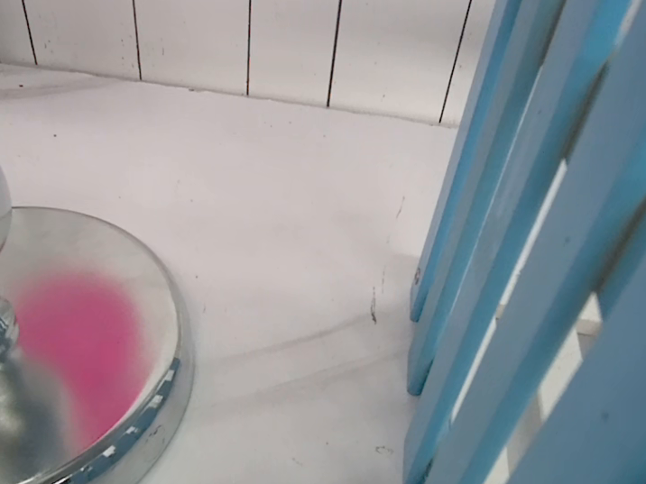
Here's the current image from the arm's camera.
Question: Is the distance from the camera to point (343,66) greater than the distance to point (214,193)? (Y/N)
Answer: Y

Question: Distance of point (417,61) from the lens?
Answer: Roughly 15.4 inches

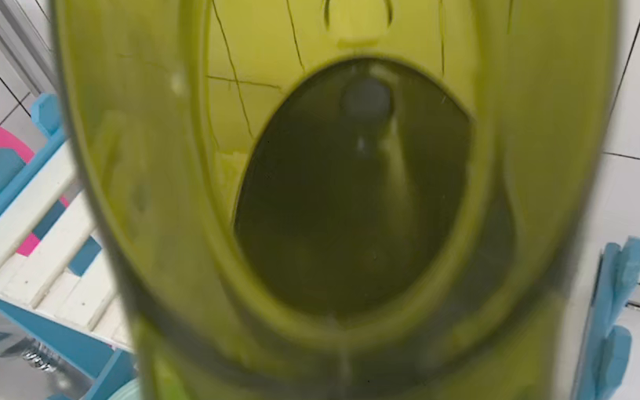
Question: Distance of point (2,166) from the lens?
Answer: Roughly 11.4 inches

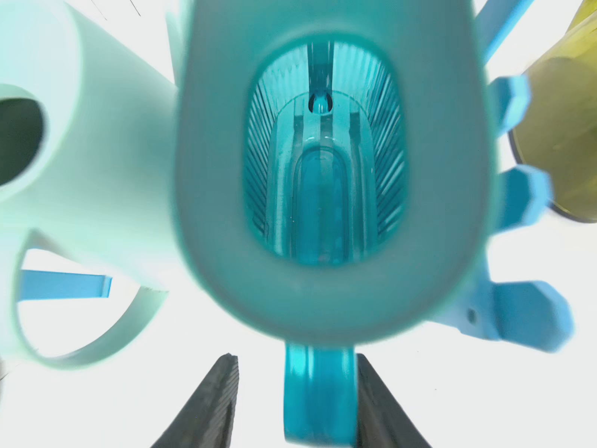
Question: Distance of point (85,385) from the lens?
Answer: Roughly 9.6 inches

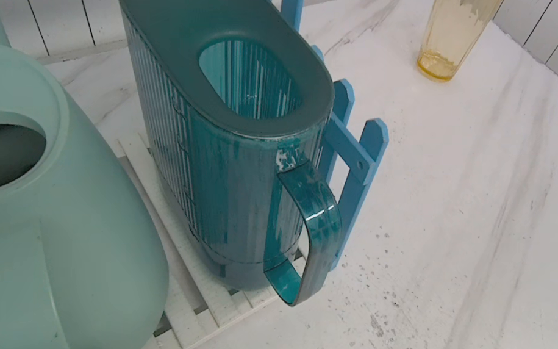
Question: Distance of the yellow cup at pixel (462,14) from the lens?
Answer: Roughly 19.7 inches

